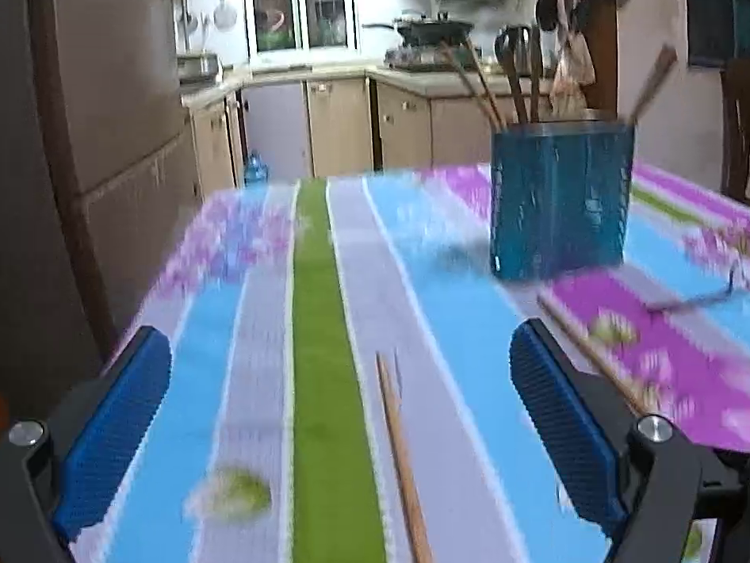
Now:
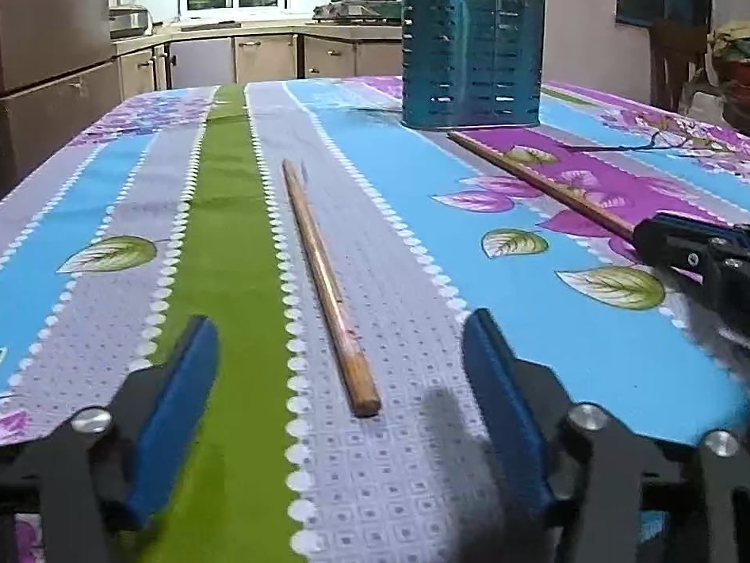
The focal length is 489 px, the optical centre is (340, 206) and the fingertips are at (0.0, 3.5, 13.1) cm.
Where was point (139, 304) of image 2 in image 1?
out of view
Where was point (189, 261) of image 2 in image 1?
[302, 521]
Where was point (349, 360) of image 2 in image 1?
out of view
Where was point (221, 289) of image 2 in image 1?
out of view
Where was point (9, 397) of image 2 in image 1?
out of view
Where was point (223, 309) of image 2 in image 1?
out of view
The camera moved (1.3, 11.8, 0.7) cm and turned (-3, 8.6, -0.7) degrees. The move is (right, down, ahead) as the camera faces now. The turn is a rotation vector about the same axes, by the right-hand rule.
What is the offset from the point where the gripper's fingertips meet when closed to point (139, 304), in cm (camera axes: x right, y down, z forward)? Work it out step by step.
Same point in image 1: out of view, so can't triangulate
Estimated depth ≈ 17.1 cm
Right of the camera ≈ -7.6 cm
Down from the camera ≈ 3.7 cm
Offset = (right, down, depth) - fingertips = (-7.6, 3.7, 17.1) - (0.0, 3.5, 13.1) = (-7.6, 0.2, 4.0) cm
Between the fingers? no
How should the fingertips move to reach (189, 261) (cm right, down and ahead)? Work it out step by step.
Same point in image 1: (302, 521)
Lens distortion: too large to triangulate
Estimated depth ≈ 20.3 cm
Right of the camera ≈ -6.5 cm
Down from the camera ≈ 2.4 cm
Offset = (right, down, depth) - fingertips = (-6.5, 2.4, 20.3) - (0.0, 3.5, 13.1) = (-6.5, -1.1, 7.2) cm
Between the fingers? no
